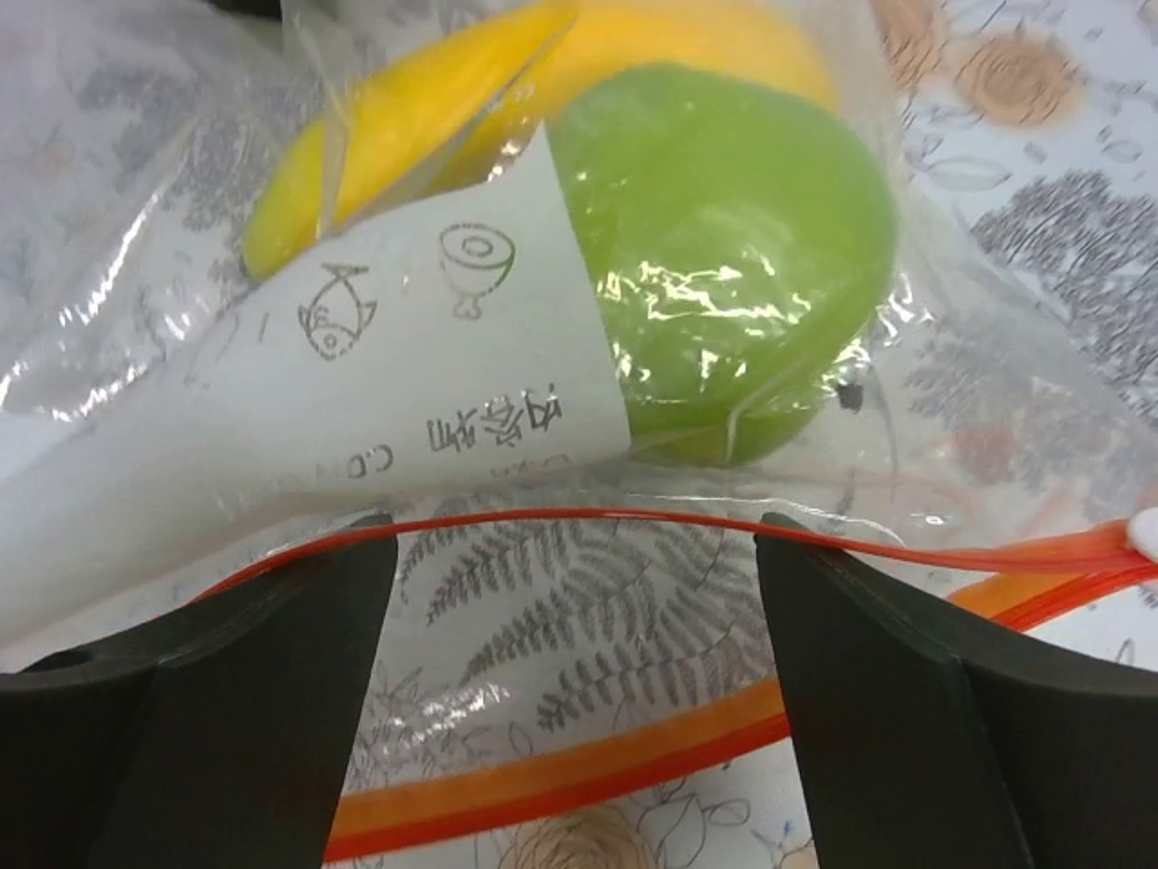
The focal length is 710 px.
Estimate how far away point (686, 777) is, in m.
0.17
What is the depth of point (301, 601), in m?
0.10
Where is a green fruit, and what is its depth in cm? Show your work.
Pixel: (733, 218)
Edge pixels: (691, 69), (795, 433)
Size in pixels = √((795 − 691)² + (433 − 69)²) = 379 px
Real size ≈ 7.8 cm
Depth = focal length × real size / size in pixels = 710 × 7.8 / 379 = 14.6 cm
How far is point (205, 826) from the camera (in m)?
0.08
